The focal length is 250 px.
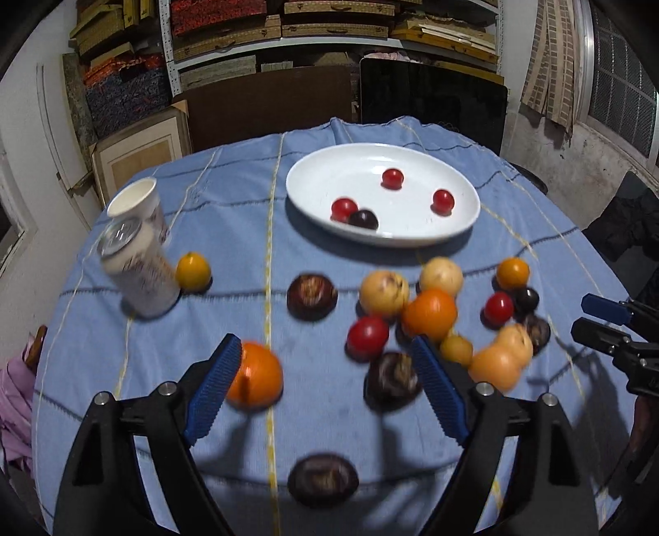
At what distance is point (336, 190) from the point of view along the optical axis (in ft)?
1.109

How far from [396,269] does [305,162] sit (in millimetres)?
212

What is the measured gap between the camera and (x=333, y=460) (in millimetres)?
118

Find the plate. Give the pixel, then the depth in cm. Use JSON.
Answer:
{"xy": [312, 181], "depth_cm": 34.1}

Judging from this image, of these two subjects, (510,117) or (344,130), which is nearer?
(344,130)

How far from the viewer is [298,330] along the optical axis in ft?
0.677

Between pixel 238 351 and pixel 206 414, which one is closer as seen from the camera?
pixel 206 414

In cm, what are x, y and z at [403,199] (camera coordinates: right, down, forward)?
(10.5, -9.8, 32.3)

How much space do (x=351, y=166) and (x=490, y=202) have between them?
0.231 metres

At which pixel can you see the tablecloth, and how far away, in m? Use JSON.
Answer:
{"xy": [255, 230], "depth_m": 0.296}

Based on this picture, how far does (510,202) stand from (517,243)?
0.289ft

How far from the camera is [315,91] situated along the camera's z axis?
1.017 metres

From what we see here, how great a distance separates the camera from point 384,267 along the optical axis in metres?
0.250

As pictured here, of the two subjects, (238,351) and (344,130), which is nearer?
(238,351)

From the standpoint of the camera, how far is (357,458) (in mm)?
137

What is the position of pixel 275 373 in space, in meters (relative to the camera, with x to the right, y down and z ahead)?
(-0.033, 0.066, 0.154)

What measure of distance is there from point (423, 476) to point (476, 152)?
0.590 metres

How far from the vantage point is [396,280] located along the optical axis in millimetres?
193

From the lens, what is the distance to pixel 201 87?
2.875 ft
